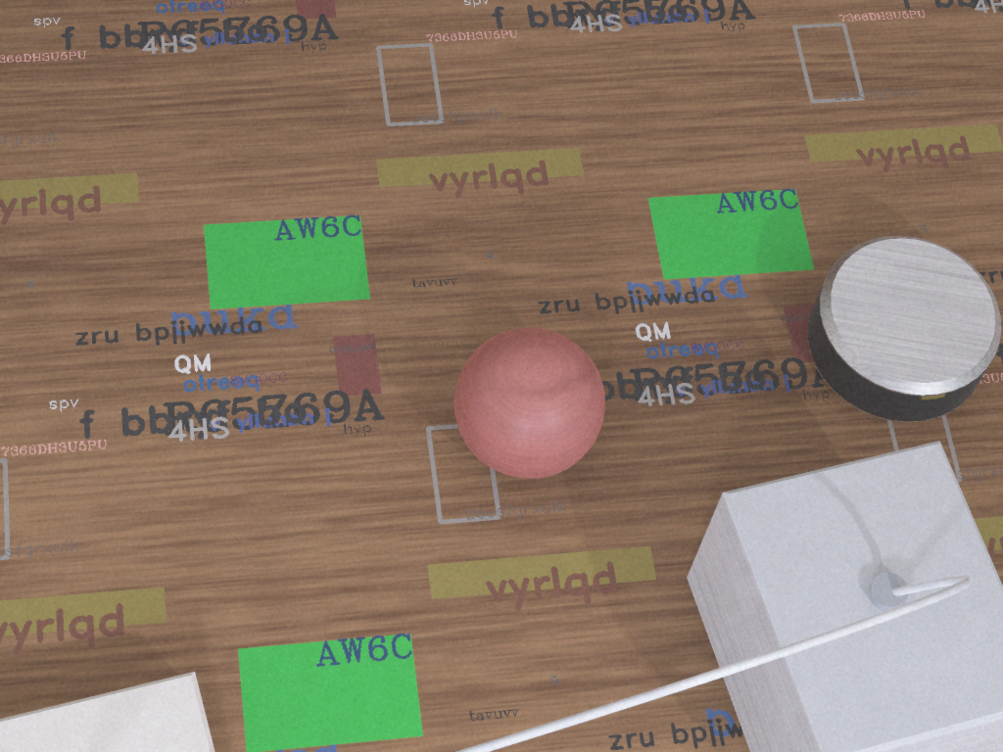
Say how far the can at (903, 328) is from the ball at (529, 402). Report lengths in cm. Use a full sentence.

The straight-line distance between the can at (903, 328) and the ball at (529, 402) is 18.8cm.

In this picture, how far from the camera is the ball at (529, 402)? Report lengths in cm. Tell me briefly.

The camera depth at the ball at (529, 402) is 93.4cm.

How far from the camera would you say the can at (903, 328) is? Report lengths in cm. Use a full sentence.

In this image, the depth of the can at (903, 328) is roughly 100.2cm.

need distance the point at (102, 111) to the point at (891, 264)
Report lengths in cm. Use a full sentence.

In the real scene, the point at (102, 111) and the point at (891, 264) are separated by 38.4cm, point to point.

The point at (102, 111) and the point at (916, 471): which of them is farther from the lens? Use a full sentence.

Between the point at (102, 111) and the point at (916, 471), the more distant from the lens is the point at (102, 111).

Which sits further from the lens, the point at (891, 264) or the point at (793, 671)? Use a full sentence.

As for the point at (793, 671) and the point at (891, 264), the farther away is the point at (891, 264).

